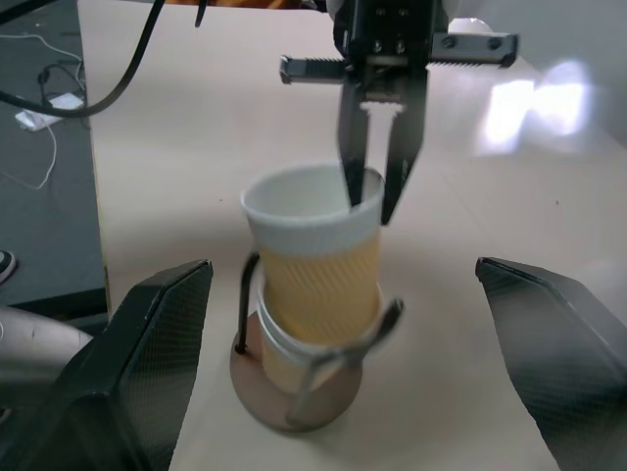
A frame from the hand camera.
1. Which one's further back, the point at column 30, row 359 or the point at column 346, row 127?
It's the point at column 30, row 359.
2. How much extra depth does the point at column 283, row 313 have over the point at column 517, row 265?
Roughly 12.6 cm.
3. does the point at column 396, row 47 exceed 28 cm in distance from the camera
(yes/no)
no
